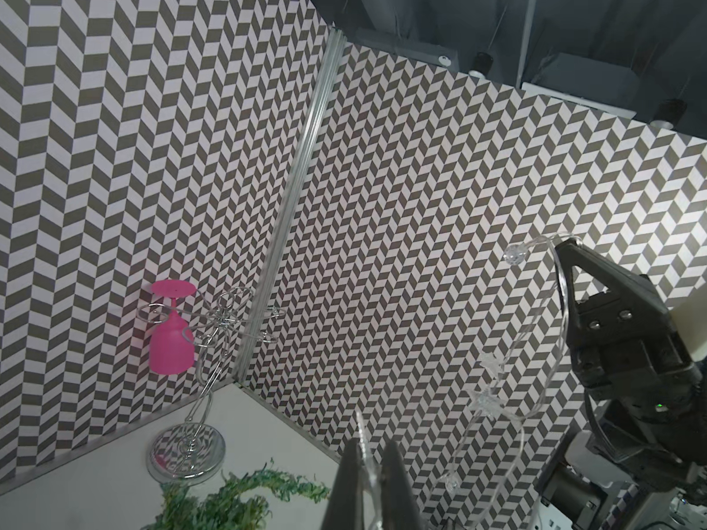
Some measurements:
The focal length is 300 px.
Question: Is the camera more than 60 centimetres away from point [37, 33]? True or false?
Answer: False.

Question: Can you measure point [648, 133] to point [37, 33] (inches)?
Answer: It comes to 36 inches.

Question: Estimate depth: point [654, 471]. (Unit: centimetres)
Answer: 25 centimetres from the camera.

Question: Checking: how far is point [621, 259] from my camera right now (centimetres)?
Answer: 57 centimetres.

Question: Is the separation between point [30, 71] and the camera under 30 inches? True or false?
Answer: True.

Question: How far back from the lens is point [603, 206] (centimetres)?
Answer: I'd estimate 58 centimetres.

